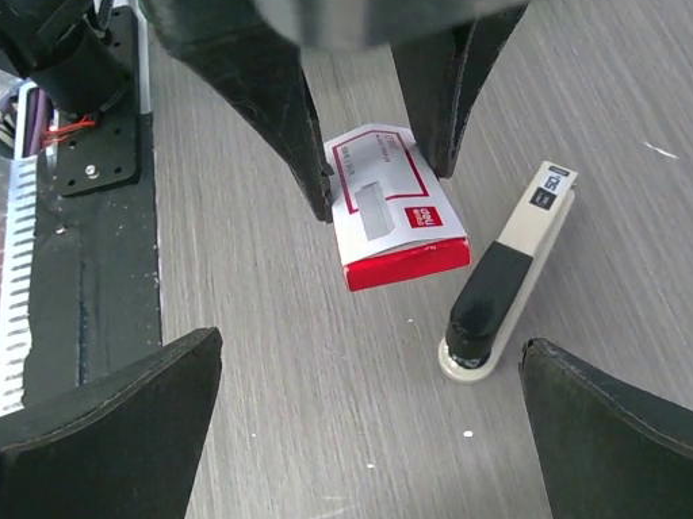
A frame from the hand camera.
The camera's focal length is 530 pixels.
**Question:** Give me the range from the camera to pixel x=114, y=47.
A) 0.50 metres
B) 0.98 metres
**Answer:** A) 0.50 metres

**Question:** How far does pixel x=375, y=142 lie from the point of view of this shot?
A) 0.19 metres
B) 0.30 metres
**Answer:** A) 0.19 metres

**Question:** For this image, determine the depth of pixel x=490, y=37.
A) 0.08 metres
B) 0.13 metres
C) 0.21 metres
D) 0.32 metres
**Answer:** B) 0.13 metres

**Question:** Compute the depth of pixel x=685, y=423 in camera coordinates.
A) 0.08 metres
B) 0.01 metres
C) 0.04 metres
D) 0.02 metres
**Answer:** A) 0.08 metres

